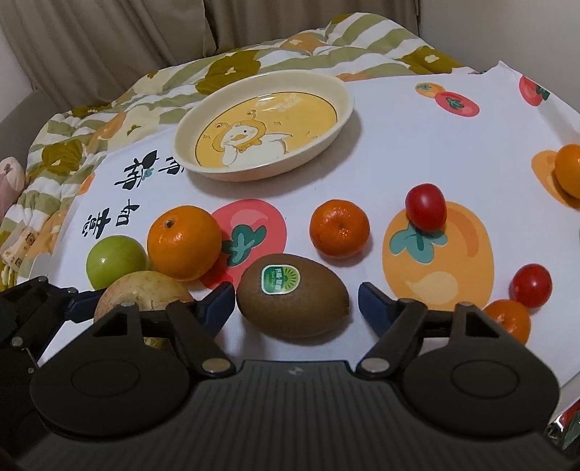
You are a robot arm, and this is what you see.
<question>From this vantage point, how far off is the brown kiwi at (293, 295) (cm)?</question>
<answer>It's about 12.2 cm away.</answer>
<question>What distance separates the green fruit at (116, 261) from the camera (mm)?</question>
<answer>Somewhere near 169 mm.</answer>
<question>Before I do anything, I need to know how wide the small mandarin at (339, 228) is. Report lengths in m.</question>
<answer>About 0.039 m across.</answer>
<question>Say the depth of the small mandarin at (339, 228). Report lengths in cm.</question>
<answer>The depth is 16.5 cm.</answer>
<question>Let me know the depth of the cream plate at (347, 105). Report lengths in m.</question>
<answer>Roughly 0.240 m.</answer>
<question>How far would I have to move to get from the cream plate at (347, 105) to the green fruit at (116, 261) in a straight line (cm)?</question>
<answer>That's roughly 24.3 cm.</answer>
